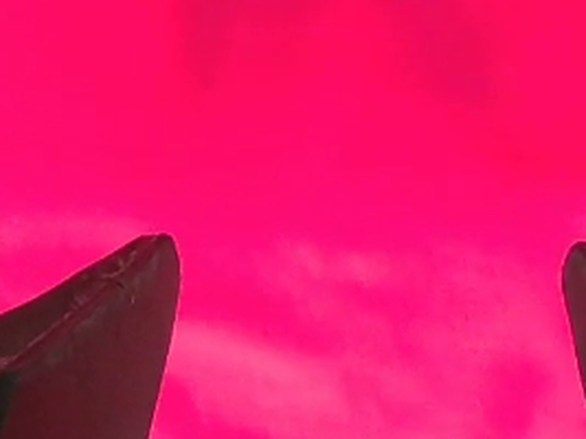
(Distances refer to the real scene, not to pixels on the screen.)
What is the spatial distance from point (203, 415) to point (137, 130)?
0.260 ft

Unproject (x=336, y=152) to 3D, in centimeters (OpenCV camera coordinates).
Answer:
(0.8, -1.3, 15.9)

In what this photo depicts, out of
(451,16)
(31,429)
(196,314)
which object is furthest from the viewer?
(196,314)

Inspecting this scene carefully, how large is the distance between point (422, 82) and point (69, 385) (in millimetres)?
80

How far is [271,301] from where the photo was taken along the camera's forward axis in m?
0.184

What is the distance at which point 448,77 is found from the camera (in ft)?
0.489

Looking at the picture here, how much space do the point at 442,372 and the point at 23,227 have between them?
0.096m

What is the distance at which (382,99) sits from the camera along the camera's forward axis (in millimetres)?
152

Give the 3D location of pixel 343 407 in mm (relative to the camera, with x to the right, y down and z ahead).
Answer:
(12, 44, 205)

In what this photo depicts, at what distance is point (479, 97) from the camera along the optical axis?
5.96 inches

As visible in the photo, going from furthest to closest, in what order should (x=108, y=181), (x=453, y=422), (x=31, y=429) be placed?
(x=453, y=422), (x=108, y=181), (x=31, y=429)

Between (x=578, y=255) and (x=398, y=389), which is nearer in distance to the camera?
(x=578, y=255)

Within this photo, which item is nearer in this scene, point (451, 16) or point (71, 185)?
point (451, 16)

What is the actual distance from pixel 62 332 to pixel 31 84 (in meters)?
0.066

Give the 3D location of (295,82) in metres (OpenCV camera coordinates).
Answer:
(0.001, -0.024, 0.151)

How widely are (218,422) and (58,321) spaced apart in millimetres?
110

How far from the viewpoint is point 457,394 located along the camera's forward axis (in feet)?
0.661

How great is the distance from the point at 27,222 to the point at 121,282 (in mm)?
57

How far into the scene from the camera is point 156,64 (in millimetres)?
150

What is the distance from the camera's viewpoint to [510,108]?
15.2 centimetres

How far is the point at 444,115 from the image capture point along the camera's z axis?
0.505 feet

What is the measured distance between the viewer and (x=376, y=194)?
16.5 centimetres

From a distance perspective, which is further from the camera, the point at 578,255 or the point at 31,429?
the point at 578,255
